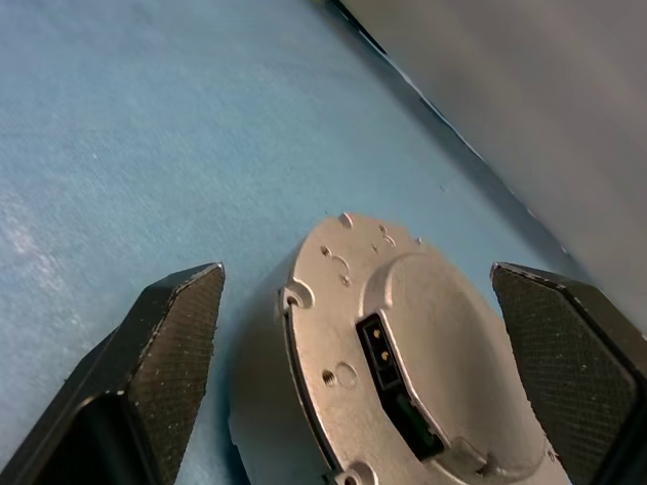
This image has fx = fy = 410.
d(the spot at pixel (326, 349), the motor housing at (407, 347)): 1.9 cm
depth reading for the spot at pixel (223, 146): 18.1 cm
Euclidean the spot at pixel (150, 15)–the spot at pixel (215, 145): 9.2 cm
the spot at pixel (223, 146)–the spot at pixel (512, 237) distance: 28.7 cm
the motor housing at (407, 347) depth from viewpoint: 9.3 cm
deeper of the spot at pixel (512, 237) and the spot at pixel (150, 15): The spot at pixel (512, 237)
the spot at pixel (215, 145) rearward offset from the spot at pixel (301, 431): 10.0 cm
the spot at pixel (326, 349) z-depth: 8.7 cm
